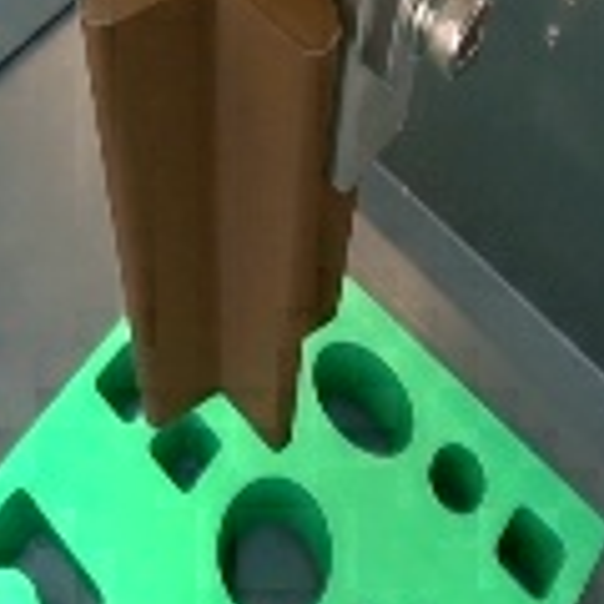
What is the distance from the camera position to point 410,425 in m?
0.407

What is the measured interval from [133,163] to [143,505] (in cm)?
27.4

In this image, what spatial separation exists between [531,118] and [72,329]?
276mm

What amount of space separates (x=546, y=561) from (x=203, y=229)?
311 mm

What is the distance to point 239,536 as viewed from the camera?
0.412 m

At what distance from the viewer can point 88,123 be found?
0.523 meters

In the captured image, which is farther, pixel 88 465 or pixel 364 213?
pixel 364 213

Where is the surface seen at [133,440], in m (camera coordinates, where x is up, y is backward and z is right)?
(-0.051, -0.385, -0.083)

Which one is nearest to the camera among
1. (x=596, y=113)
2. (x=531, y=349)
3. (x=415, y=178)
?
(x=596, y=113)

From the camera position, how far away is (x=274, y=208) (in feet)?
0.415

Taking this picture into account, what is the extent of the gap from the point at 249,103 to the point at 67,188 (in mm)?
413

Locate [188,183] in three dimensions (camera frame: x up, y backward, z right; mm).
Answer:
(15, -129, -19)

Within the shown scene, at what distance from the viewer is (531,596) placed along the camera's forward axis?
0.374 m

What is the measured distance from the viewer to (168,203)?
12.9cm

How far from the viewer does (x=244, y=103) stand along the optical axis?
0.382 ft

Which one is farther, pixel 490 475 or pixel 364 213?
pixel 364 213

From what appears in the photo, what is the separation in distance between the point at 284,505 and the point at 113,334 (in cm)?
11.0

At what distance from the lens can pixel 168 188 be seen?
0.417 feet

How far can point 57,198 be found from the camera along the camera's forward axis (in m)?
0.497

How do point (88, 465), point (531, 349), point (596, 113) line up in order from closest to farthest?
point (88, 465) → point (596, 113) → point (531, 349)

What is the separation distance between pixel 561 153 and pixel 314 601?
0.714ft

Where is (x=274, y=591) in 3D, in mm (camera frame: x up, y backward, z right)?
(-108, -403, -15)

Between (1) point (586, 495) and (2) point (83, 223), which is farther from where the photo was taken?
(2) point (83, 223)
